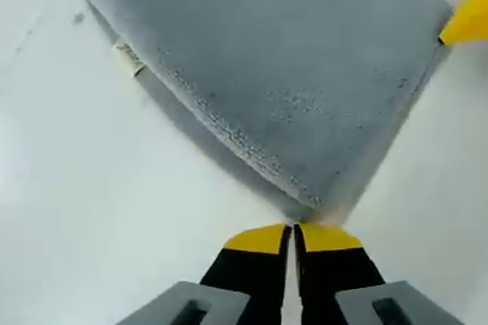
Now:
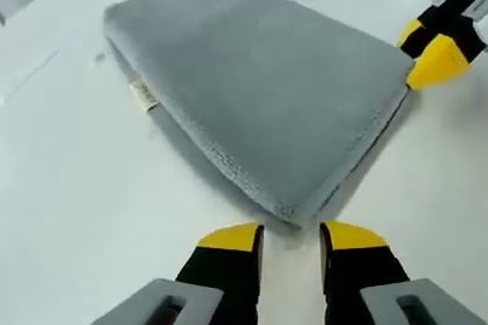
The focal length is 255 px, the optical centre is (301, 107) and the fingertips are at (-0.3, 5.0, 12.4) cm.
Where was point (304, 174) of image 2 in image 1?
[332, 145]
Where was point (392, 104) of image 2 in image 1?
[424, 62]
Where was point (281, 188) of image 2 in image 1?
[305, 170]
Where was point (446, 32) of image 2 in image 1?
out of view
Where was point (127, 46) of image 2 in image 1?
[106, 0]
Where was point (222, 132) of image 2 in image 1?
[226, 102]
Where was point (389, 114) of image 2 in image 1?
[421, 72]
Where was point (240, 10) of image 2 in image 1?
out of view
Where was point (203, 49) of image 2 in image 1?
out of view
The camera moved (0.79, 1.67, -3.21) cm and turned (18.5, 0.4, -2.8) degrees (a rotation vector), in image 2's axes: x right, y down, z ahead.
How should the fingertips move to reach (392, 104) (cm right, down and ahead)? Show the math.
Same point in image 1: (424, 62)
Lens distortion: too large to triangulate
Depth ≈ 18.2 cm
Right of the camera ≈ 6.8 cm
Down from the camera ≈ -0.2 cm
From the fingertips = (right, down, depth) - fingertips = (6.8, -0.2, 18.2) - (-0.3, 5.0, 12.4) = (7.1, -5.2, 5.8) cm
Would closing now pinch that exact spot? no
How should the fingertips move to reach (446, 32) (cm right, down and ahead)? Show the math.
Same point in image 1: out of view, so can't triangulate
Depth ≈ 15.9 cm
Right of the camera ≈ 10.7 cm
Down from the camera ≈ -5.5 cm
From the fingertips = (right, down, depth) - fingertips = (10.7, -5.5, 15.9) - (-0.3, 5.0, 12.4) = (11.0, -10.5, 3.5) cm
Would closing now pinch that exact spot? no
